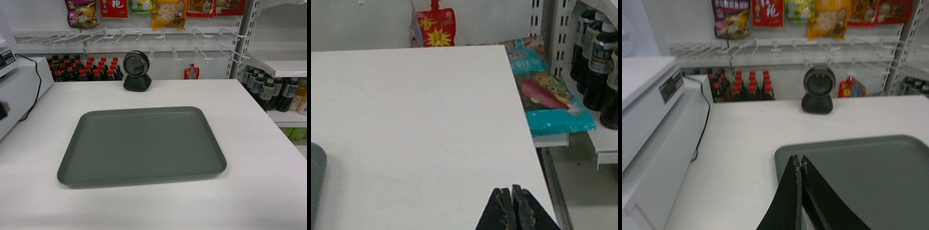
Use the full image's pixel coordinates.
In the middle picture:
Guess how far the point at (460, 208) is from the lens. ~16.0 inches.
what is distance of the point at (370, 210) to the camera ~15.9 inches.
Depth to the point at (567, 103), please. ~36.0 inches.
